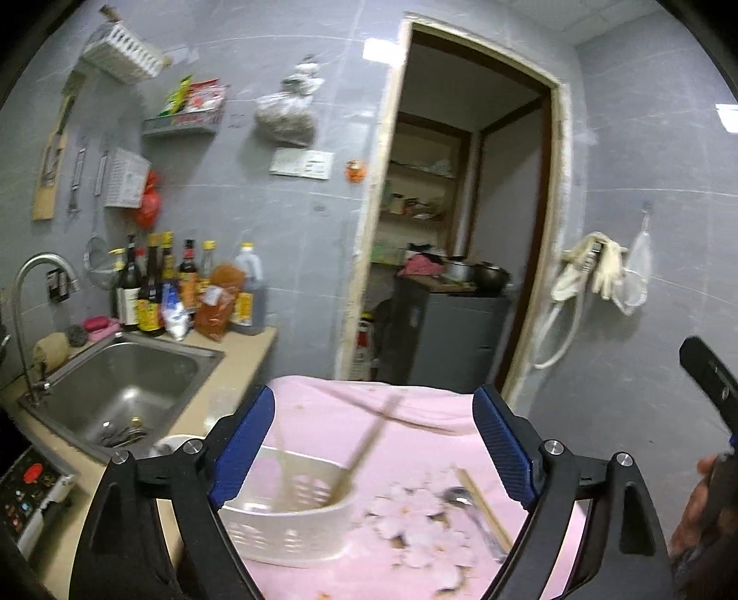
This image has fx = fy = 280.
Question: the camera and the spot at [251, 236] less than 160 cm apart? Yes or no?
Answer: Yes

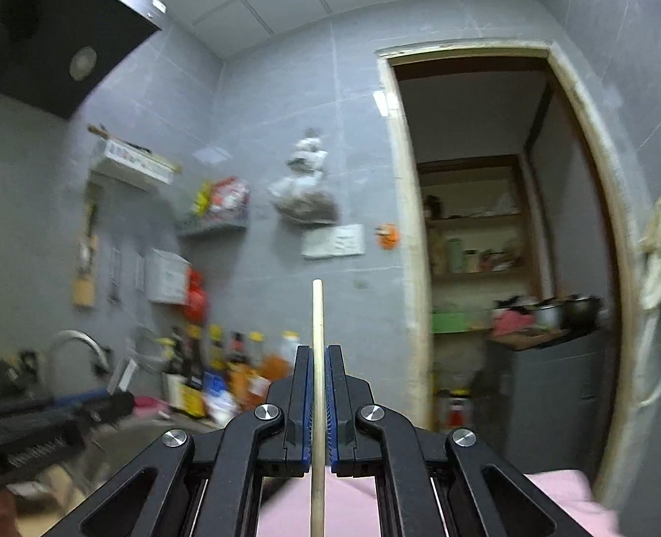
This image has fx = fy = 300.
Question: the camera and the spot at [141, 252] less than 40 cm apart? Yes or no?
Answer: No

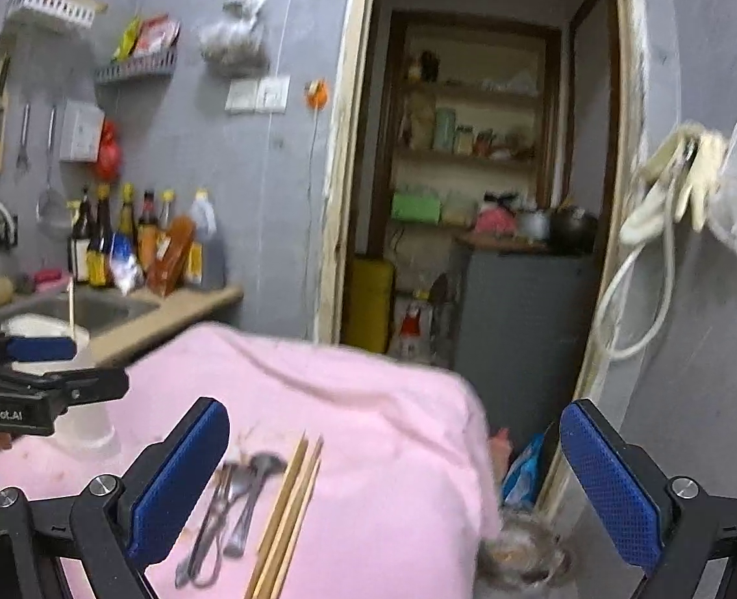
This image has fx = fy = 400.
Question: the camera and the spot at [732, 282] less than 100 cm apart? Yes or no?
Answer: Yes

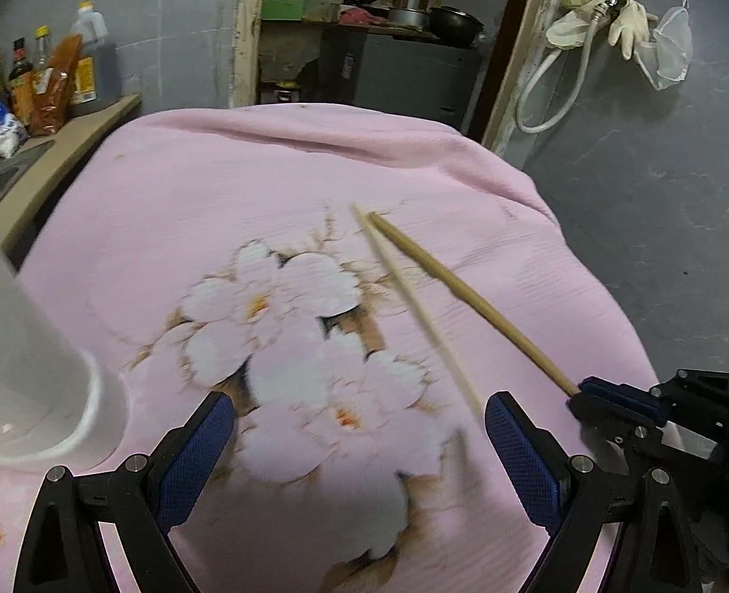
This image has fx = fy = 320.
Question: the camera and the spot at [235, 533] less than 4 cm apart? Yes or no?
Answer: No

